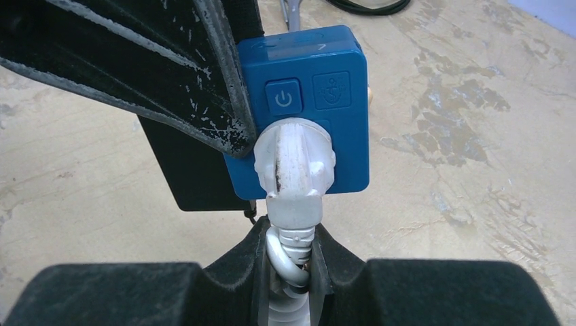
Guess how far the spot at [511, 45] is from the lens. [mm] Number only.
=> 395
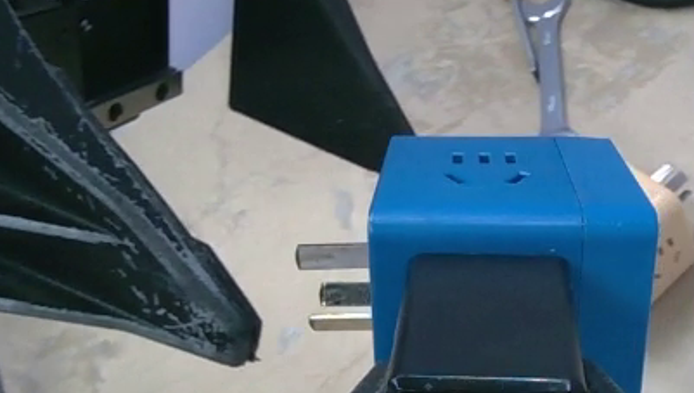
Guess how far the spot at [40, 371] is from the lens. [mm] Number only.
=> 573
